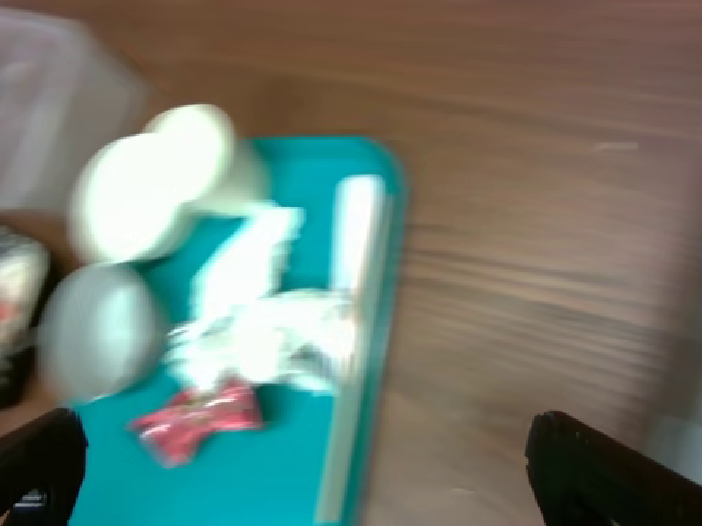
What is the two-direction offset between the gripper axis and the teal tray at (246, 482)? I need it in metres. You'd move 0.048 m left and 0.244 m down.
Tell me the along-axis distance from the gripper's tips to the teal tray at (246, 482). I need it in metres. Estimated 0.195 m.
